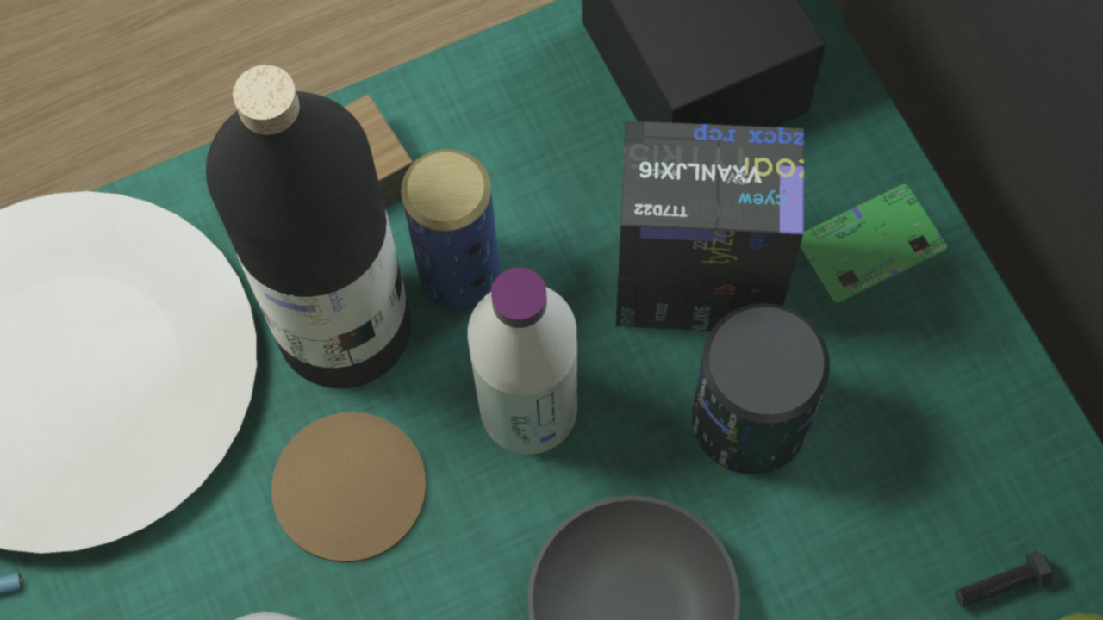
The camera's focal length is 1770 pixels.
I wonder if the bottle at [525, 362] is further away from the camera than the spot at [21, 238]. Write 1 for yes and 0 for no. 0
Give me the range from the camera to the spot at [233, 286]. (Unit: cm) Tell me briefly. 113.7 cm, roughly.
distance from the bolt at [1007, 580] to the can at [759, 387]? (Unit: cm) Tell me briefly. Roughly 20.3 cm in a straight line.
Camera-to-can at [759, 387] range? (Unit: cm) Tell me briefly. Roughly 101.2 cm from the viewpoint.
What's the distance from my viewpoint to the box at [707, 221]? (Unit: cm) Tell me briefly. I'd estimate 99.9 cm.
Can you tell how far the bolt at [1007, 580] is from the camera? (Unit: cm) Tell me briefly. Depth: 106.5 cm.
